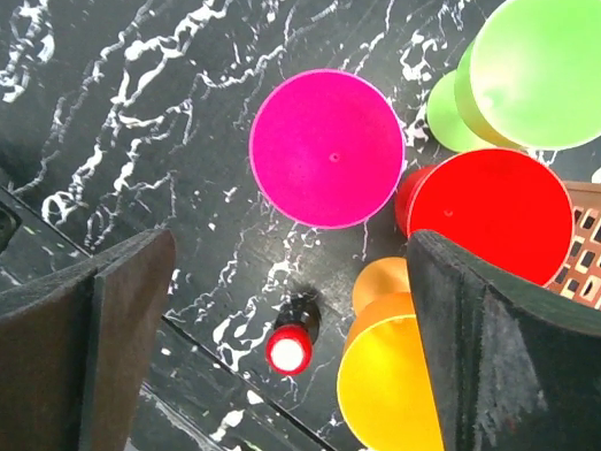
Is the 1.4 centimeters finger gap wide enough to fit the small red-rimmed cap at (289, 344)?
Answer: No.
The yellow bowl at (385, 392): which way does the small red-rimmed cap at (289, 344) have to move to get there, right or left?
Answer: Right.
